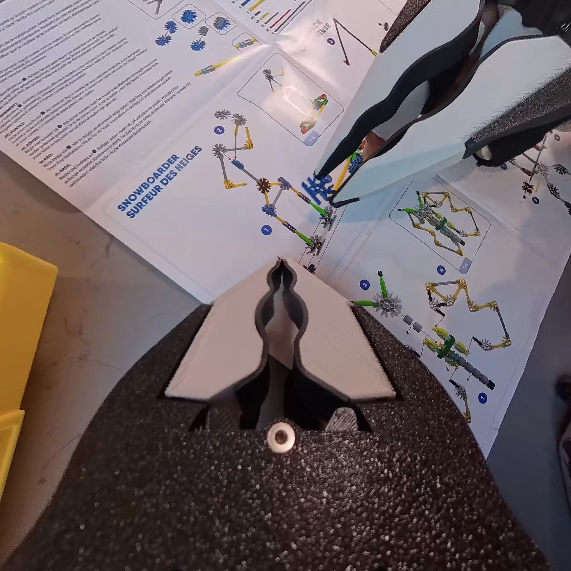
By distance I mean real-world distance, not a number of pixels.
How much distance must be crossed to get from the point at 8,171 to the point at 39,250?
53 mm

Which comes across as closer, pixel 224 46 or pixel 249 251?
pixel 249 251

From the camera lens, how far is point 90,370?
0.128 m

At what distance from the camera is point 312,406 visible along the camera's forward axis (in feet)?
0.244

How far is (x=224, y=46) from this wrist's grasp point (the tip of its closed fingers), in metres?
0.175

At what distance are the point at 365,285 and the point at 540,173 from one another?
197mm

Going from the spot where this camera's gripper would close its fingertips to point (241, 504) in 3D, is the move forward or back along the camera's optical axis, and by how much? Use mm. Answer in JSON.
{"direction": "back", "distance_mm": 110}

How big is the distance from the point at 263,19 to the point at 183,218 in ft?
0.598

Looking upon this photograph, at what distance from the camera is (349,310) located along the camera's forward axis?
94 mm

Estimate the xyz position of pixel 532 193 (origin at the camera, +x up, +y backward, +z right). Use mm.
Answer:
(77, -200, 207)

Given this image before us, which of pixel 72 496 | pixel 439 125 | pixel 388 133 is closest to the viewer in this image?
pixel 72 496

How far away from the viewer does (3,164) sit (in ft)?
0.463

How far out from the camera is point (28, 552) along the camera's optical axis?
0.039m

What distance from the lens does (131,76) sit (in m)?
0.164

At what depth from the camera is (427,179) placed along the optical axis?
187 mm

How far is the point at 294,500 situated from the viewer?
4.3 cm

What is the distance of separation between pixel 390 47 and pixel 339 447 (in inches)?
6.84

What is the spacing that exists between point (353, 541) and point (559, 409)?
22.4 centimetres

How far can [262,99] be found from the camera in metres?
0.178

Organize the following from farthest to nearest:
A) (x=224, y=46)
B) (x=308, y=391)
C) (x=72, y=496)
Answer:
(x=224, y=46)
(x=308, y=391)
(x=72, y=496)

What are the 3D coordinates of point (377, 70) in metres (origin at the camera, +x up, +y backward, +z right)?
(0.111, -0.123, 0.047)

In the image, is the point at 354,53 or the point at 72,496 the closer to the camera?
the point at 72,496

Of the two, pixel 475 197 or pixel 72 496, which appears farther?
pixel 475 197

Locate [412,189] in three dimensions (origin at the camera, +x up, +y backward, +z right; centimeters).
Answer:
(7.3, -18.3, 9.7)

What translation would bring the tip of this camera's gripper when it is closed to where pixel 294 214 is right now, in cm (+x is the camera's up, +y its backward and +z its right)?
(3.4, -1.1, 0.6)

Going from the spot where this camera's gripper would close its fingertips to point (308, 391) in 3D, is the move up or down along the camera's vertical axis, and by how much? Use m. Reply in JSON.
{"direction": "down", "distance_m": 0.046}

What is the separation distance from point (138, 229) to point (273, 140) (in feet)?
0.362
